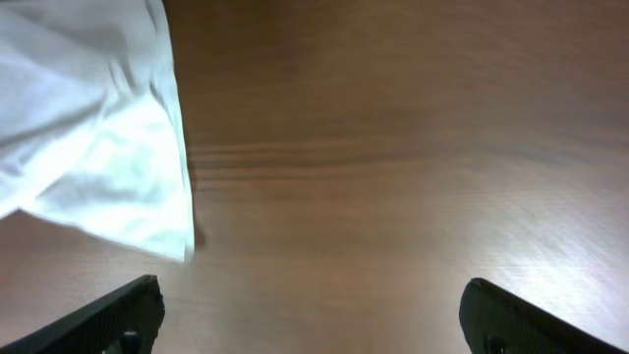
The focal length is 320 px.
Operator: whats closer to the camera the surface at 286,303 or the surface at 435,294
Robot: the surface at 435,294
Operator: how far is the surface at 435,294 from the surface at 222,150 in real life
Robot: 19.4 cm
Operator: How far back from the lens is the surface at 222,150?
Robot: 24.7 cm
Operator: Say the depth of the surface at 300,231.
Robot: 24.9 cm
